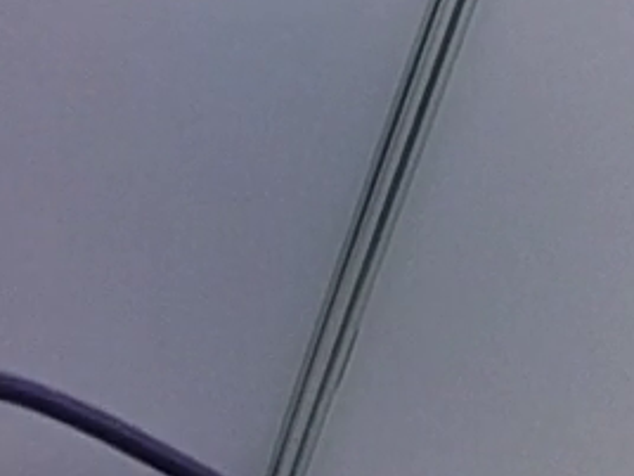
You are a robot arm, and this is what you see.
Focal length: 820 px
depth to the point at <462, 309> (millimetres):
669
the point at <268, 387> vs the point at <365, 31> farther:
point at <268, 387>
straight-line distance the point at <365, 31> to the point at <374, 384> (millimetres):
327
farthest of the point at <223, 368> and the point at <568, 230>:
point at <223, 368>
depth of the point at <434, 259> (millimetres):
712
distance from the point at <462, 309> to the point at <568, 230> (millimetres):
130
